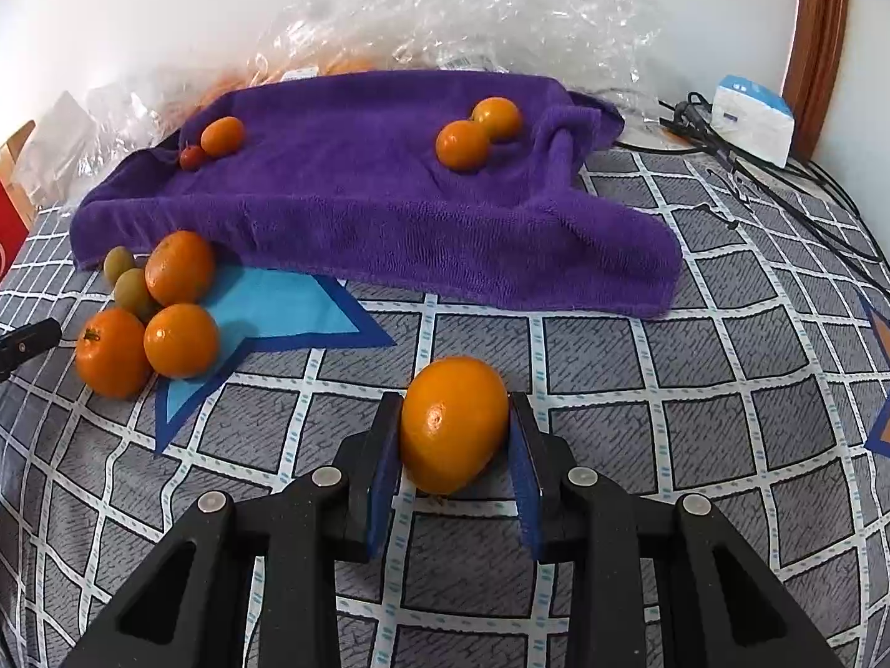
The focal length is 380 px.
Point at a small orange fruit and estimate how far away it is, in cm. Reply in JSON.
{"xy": [181, 333], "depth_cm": 12.5}
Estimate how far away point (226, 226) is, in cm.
16.3
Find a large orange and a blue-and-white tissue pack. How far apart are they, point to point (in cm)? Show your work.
Large orange: pixel (455, 409), depth ≈ 9.8 cm
Blue-and-white tissue pack: pixel (750, 116), depth ≈ 24.9 cm
Offset across the image ≈ 34.8 cm
Depth offset = 24.9 - 9.8 = 15.1 cm
Straight-line distance = √(offset across the image² + depth offset²) = √(34.8² + 15.1²) = 37.9 cm
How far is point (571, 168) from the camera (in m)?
0.173
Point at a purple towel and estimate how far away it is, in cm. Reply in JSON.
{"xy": [337, 184], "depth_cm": 21.5}
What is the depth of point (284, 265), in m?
0.171
